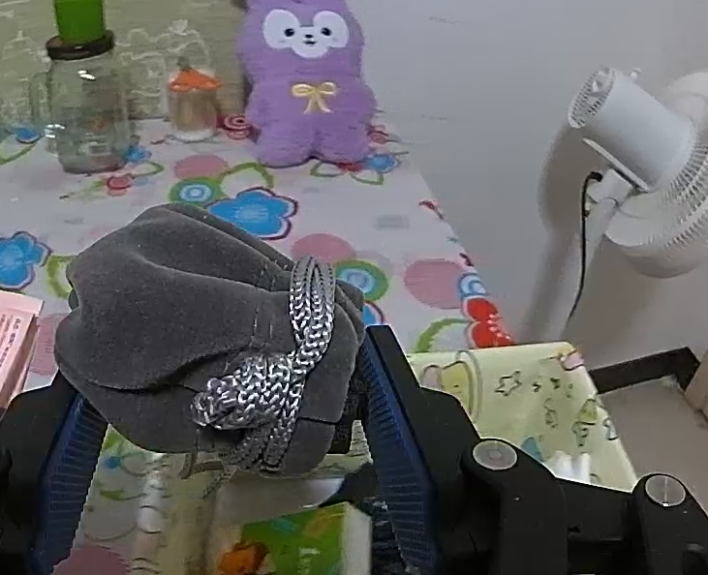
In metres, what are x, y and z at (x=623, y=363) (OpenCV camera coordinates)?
(0.633, 0.194, 1.293)

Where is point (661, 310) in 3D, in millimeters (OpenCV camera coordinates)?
(685, 74, 1199)

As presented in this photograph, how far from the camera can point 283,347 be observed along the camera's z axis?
0.09 meters

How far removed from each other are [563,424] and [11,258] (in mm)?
438

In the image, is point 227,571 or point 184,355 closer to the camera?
point 184,355

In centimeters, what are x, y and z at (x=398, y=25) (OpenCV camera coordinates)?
(6.4, -31.8, 68.7)

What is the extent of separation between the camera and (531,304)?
41.32 inches

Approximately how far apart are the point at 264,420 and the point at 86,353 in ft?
0.10

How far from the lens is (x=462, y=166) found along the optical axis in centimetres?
83.5

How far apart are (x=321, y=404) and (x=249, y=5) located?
23.83 inches

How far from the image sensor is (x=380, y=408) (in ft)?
0.33

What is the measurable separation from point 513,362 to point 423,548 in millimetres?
212

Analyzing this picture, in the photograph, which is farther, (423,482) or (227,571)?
(227,571)

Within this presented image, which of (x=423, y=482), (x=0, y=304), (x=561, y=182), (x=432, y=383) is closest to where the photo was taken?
(x=423, y=482)

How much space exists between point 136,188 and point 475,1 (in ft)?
1.57

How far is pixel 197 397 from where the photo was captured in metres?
0.09

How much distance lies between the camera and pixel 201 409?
0.09m

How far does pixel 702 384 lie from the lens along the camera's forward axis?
1.27 metres

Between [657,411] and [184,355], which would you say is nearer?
[184,355]

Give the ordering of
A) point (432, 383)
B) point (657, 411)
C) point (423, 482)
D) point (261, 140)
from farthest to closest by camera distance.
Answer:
point (657, 411), point (261, 140), point (432, 383), point (423, 482)

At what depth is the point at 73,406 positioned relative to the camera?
90 mm

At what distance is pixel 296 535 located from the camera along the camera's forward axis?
0.24 meters

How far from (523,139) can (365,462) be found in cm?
65.4
